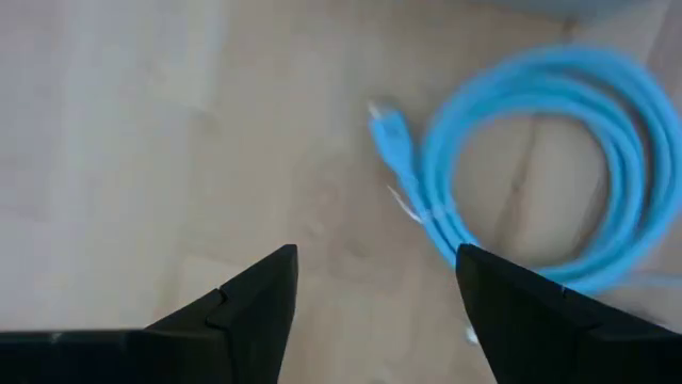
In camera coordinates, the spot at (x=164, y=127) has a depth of 21.7 centimeters.
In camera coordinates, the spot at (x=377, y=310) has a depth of 22.8 centimeters.
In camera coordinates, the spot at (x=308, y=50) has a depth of 20.0 centimeters.
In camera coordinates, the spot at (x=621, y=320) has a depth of 6.1 centimeters.
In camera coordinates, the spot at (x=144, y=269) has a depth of 23.8 centimeters.
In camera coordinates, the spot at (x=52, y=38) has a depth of 21.3 centimeters.
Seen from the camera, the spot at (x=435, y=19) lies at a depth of 19.1 centimeters.
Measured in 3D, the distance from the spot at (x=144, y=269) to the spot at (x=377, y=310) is 16.3 centimeters.
